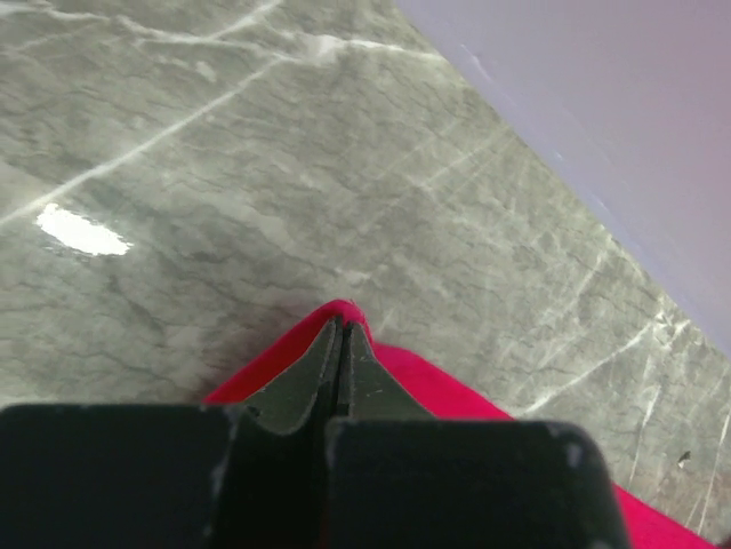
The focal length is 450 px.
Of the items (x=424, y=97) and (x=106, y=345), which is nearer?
(x=106, y=345)

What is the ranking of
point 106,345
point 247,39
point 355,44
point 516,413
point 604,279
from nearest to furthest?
point 106,345 < point 247,39 < point 355,44 < point 516,413 < point 604,279

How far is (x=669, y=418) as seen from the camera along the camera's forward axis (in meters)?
0.318

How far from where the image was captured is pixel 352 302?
208 millimetres

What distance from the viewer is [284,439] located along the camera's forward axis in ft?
0.146

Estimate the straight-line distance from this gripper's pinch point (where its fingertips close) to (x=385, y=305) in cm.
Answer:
6.9

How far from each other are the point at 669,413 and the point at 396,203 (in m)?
0.264

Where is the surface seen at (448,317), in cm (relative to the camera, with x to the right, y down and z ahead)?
(4.4, 2.1, 23.2)

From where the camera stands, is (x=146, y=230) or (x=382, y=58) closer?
(x=146, y=230)

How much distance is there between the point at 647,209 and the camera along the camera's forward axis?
26.5 cm

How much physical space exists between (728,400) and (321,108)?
385 mm

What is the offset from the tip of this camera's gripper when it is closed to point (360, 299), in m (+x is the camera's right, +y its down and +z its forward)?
(0.004, -0.008, 0.060)

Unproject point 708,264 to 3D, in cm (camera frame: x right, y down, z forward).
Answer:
(21.7, -0.8, 27.8)

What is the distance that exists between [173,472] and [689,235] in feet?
1.034

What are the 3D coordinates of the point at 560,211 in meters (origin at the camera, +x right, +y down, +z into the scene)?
(0.117, -0.040, 0.266)

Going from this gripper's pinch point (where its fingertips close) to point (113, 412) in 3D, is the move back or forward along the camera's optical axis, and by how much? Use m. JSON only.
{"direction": "back", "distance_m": 0.115}

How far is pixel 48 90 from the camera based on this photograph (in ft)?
0.512

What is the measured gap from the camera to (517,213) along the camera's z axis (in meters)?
0.252

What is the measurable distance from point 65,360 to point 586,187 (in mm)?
284

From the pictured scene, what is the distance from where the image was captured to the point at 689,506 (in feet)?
1.086

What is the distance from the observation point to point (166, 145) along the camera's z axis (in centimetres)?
17.3

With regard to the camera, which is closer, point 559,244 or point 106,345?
point 106,345

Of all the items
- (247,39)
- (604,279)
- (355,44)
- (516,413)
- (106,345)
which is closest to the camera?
(106,345)

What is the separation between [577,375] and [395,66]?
0.686ft

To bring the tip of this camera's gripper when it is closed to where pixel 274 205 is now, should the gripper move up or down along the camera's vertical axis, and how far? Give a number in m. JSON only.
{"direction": "up", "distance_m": 0.049}

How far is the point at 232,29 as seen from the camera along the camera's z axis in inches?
7.19

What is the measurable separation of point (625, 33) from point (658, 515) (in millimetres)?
321
